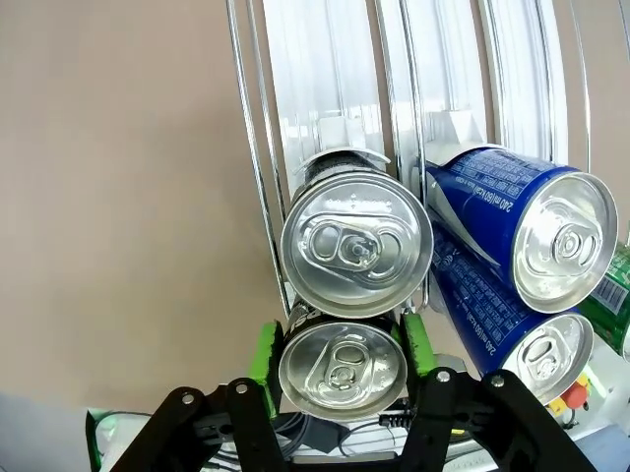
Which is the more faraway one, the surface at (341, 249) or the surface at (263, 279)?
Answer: surface at (263, 279)
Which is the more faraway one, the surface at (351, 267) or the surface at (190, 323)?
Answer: surface at (190, 323)
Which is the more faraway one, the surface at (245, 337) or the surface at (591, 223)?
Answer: surface at (245, 337)
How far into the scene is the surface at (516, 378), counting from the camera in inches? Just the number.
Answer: 3.9
